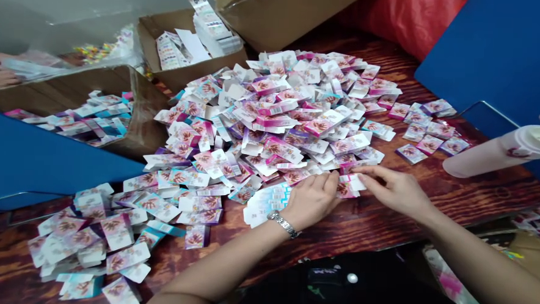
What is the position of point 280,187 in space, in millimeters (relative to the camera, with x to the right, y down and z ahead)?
(27, 113, 440)

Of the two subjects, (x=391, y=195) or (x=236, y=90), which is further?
(x=236, y=90)

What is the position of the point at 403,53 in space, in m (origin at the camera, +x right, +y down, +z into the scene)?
(0.463, -0.447, 0.633)

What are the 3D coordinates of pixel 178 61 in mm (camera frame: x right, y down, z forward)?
(-287, -381, 671)

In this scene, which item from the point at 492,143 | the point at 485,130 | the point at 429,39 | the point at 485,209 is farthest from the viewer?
the point at 429,39

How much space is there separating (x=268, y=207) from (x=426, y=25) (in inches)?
28.19

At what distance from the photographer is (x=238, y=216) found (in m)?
0.43

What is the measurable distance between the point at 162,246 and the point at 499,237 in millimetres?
823

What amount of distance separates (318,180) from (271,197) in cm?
14.1

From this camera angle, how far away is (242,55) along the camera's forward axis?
0.57 m

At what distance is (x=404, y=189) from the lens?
0.843 feet

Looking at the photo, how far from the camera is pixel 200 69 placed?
1.852 feet

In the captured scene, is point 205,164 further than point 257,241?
Yes

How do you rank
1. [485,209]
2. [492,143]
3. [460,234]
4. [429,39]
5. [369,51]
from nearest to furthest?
[460,234] < [492,143] < [485,209] < [429,39] < [369,51]

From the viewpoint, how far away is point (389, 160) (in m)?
0.44

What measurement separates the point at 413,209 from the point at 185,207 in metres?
0.43

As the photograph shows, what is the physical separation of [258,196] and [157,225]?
0.704 ft

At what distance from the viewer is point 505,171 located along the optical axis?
377 millimetres

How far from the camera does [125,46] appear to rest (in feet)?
2.41

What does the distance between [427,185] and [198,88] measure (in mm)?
609

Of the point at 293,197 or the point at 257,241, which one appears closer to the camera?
the point at 257,241

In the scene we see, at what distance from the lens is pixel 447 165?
0.40 meters

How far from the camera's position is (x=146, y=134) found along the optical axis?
467 millimetres
